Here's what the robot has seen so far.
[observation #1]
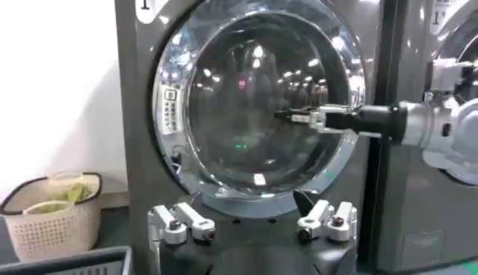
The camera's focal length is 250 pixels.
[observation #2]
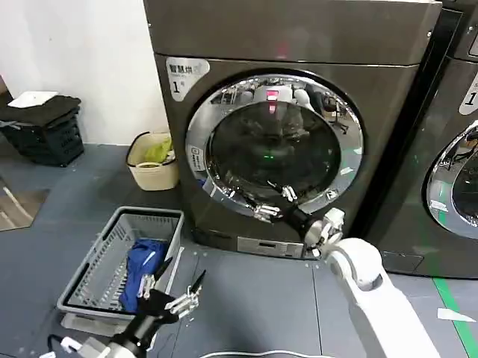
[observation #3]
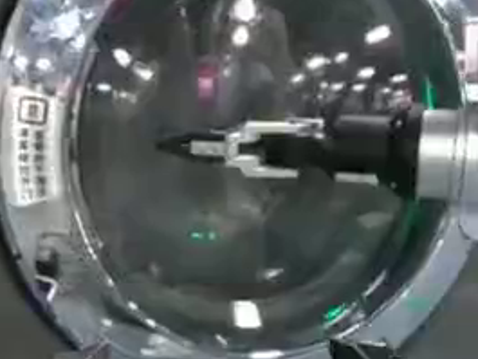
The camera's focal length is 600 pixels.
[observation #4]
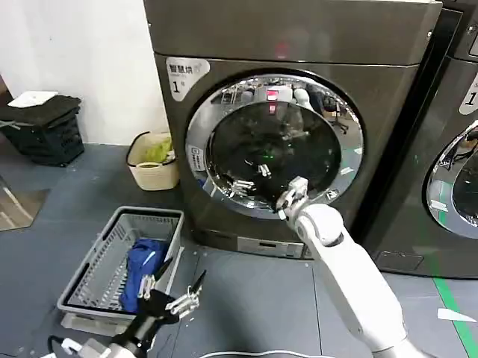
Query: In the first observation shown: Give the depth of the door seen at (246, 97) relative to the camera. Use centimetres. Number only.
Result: 59.3
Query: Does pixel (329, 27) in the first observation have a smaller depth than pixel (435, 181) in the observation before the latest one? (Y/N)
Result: N.
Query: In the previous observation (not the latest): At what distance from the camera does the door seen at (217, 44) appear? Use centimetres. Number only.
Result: 59.1
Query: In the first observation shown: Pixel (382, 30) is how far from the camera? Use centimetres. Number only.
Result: 71.9
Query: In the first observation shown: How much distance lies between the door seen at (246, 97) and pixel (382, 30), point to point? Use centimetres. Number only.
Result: 47.7
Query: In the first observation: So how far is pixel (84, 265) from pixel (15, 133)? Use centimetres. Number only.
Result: 96.2
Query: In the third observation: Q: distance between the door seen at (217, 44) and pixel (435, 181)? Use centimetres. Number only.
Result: 27.7
